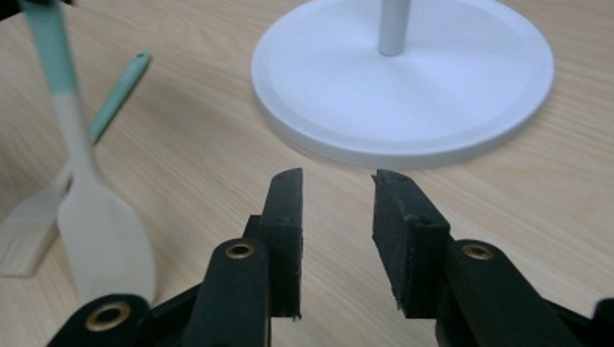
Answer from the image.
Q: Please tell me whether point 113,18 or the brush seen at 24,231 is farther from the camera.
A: Point 113,18.
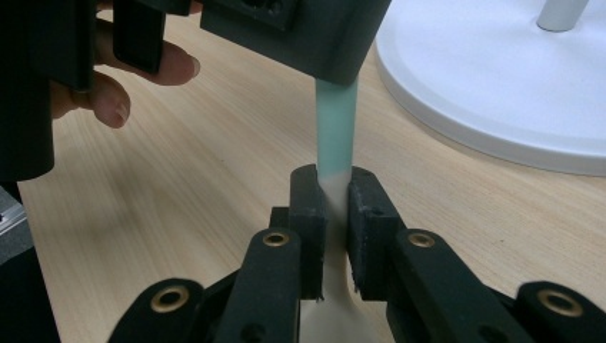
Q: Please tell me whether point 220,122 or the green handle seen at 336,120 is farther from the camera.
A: Point 220,122.
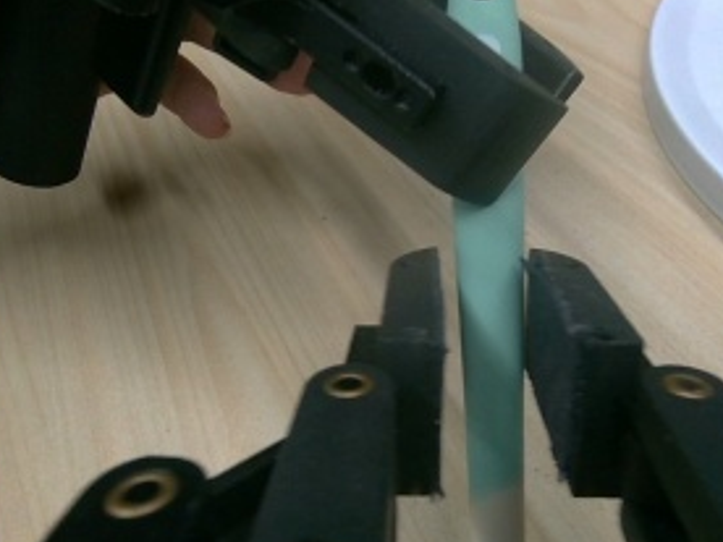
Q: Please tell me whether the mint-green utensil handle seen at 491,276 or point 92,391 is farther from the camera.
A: Point 92,391.
